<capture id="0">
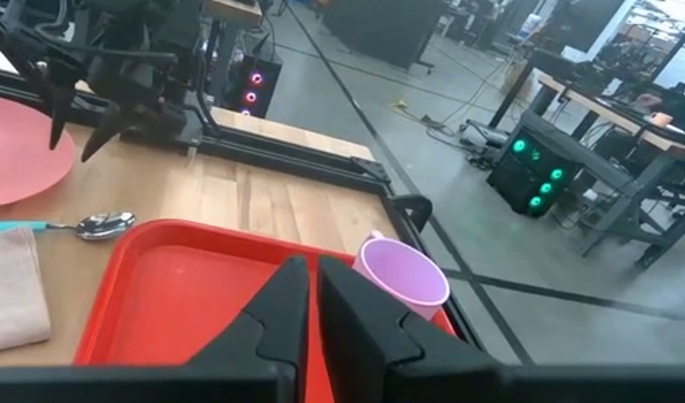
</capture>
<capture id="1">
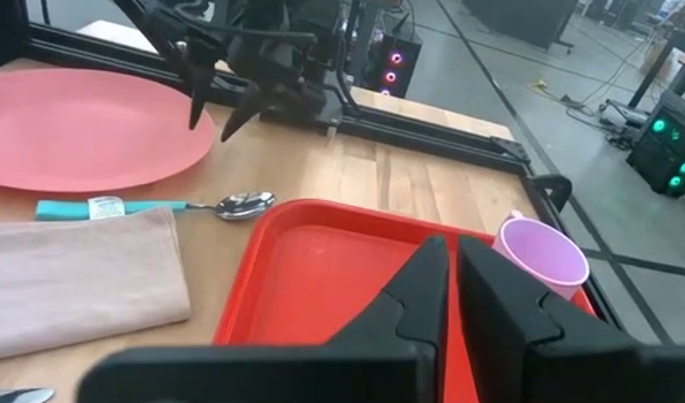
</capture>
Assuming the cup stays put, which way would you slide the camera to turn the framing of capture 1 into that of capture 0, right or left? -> right
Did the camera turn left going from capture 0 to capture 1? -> yes
